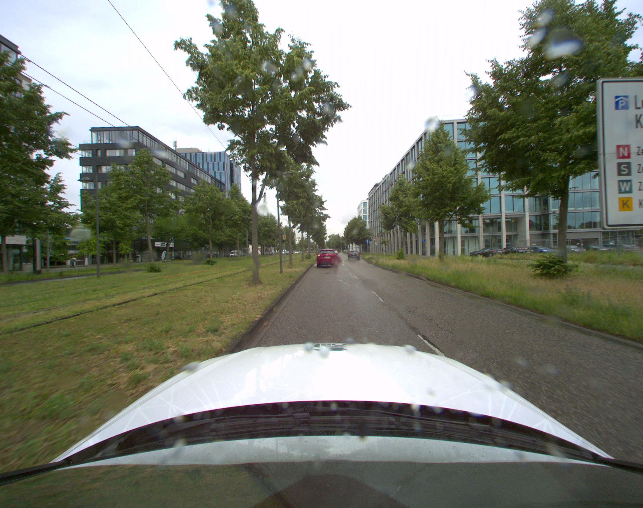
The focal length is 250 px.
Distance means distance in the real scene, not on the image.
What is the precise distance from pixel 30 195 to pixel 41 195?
660 millimetres

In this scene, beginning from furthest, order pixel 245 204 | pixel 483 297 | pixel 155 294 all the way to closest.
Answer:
pixel 245 204 → pixel 155 294 → pixel 483 297

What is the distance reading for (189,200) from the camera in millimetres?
28052

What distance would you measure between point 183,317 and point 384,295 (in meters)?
5.91

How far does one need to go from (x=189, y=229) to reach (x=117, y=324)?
45.4 metres

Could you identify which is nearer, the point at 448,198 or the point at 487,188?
the point at 487,188

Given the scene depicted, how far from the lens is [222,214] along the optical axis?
30.8 meters

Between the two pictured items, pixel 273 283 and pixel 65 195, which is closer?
pixel 273 283

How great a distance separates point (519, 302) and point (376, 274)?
361 inches

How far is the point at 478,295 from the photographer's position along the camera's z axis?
25.6 ft

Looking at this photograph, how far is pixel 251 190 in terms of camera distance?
9725 millimetres

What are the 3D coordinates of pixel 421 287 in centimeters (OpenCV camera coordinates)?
(400, 130, 994)

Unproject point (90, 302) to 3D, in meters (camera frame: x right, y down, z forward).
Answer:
(-6.92, 1.43, 7.56)

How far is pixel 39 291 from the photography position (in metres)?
10.7

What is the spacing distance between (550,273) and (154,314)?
13.4m

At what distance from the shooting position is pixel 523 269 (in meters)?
12.8

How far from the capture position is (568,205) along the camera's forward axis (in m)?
5.45

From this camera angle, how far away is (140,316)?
5.79 meters

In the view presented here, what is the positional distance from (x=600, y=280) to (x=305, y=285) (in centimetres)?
1077

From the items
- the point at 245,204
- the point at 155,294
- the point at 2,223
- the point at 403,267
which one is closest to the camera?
the point at 155,294

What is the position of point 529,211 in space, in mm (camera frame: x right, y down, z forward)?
(36907, -7462, 43965)

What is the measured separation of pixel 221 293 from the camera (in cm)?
881

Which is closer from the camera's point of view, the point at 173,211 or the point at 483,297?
the point at 483,297
